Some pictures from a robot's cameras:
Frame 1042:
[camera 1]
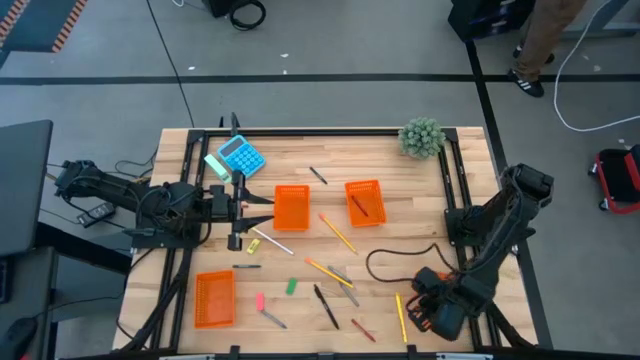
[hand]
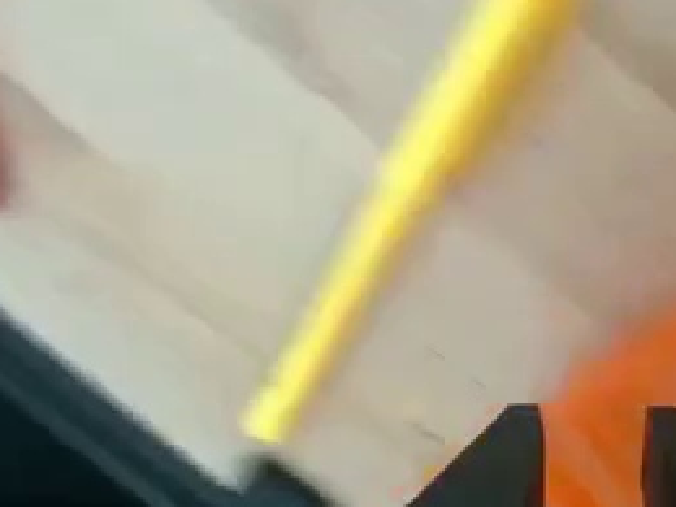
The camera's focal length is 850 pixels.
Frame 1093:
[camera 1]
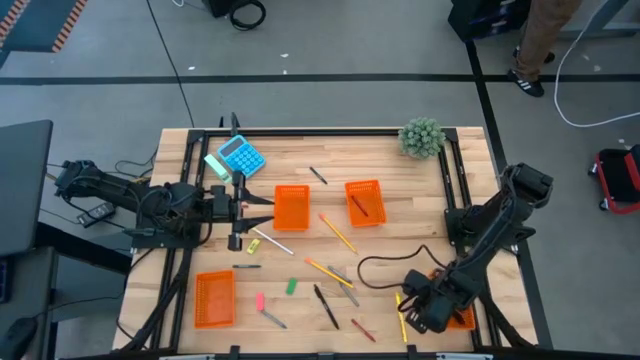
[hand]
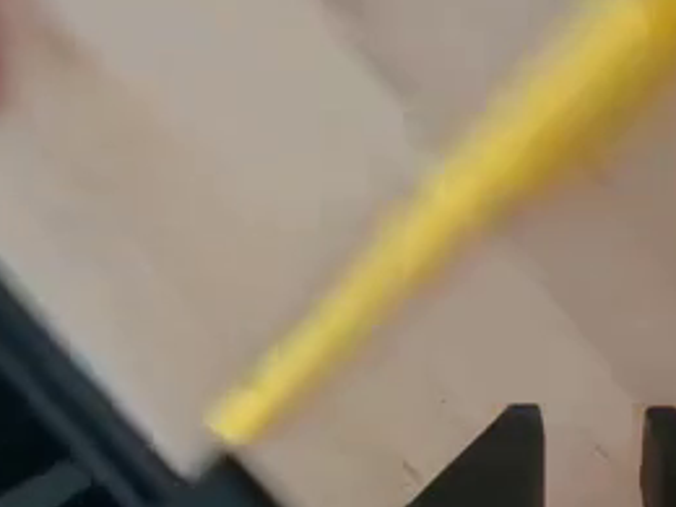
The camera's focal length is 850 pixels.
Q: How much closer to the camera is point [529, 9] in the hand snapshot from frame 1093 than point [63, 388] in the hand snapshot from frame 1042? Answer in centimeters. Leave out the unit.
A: 9.7
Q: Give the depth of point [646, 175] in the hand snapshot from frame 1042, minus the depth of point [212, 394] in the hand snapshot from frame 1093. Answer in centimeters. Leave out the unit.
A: -2.8
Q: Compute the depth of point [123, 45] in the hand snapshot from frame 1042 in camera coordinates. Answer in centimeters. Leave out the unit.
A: 20.6
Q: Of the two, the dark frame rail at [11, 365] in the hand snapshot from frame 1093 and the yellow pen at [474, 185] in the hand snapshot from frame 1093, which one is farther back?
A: dark frame rail
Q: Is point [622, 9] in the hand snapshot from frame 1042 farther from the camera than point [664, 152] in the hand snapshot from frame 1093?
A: yes
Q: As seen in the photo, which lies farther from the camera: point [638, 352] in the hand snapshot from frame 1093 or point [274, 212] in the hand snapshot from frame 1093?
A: point [274, 212] in the hand snapshot from frame 1093
